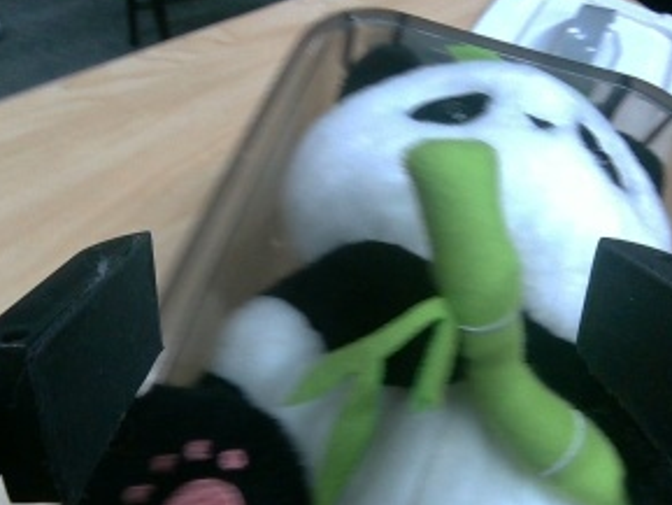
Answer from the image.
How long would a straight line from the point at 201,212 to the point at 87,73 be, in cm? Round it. 15 cm
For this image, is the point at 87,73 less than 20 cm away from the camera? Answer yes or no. No
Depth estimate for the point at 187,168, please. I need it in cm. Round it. 31 cm
